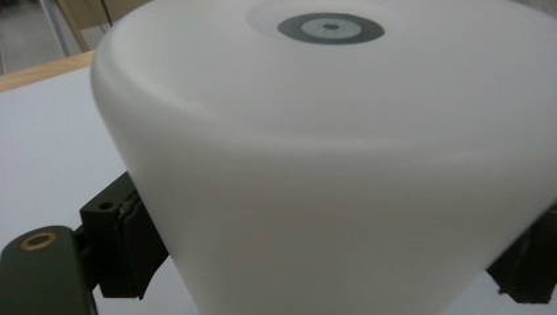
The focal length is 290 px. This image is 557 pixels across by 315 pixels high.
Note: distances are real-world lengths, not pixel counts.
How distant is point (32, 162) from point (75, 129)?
38mm

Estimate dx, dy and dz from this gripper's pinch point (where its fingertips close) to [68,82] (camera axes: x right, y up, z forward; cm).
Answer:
(-21.6, 8.2, 16.5)

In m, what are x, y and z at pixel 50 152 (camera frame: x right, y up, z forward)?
(-0.169, 0.003, 0.209)

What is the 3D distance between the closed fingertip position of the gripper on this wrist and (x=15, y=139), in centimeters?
24.1

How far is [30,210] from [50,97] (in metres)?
0.135

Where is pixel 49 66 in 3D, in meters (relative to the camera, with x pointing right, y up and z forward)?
(-0.263, 0.105, 0.325)

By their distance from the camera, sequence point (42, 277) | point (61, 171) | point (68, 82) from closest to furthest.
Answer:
point (42, 277)
point (61, 171)
point (68, 82)

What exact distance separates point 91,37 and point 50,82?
1.389 metres

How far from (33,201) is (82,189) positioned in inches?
1.12

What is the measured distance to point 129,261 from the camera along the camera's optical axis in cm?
7.4

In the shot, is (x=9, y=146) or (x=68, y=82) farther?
(x=68, y=82)

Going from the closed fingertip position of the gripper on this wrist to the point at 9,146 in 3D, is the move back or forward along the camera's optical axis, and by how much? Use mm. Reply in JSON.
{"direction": "forward", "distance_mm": 102}

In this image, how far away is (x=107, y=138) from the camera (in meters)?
0.219

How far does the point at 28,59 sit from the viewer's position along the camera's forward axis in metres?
1.764

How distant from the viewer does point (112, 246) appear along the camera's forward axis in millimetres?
72

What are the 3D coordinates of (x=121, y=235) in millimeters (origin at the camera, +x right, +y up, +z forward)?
(-40, -20, 71)

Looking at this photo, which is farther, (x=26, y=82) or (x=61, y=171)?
(x=26, y=82)

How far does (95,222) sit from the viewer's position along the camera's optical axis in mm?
71

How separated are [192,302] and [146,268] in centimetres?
6.7

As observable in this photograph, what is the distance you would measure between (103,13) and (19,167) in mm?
1381

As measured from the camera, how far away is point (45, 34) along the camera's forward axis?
203.1 cm

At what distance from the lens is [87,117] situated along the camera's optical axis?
23.8cm

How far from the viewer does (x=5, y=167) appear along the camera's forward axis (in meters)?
0.200

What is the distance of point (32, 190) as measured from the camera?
0.185m

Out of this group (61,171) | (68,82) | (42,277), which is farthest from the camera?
(68,82)

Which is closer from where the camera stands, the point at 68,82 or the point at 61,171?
the point at 61,171
